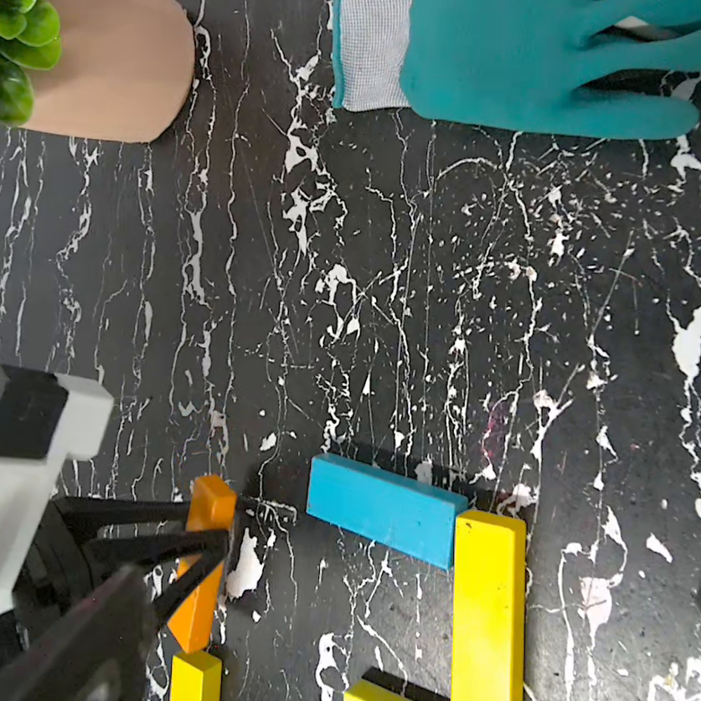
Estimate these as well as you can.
[request] Camera-to-yellow block at (491, 538) range? A rough figure will do.
[reply] 0.25 metres
[request] Can the hand, opened 0.07 metres, get around the teal-blue block at (379, 504)?
[reply] yes
[request] What's the camera depth reading for the potted plant at (60, 47)? A rough figure will do.
[reply] 0.32 metres
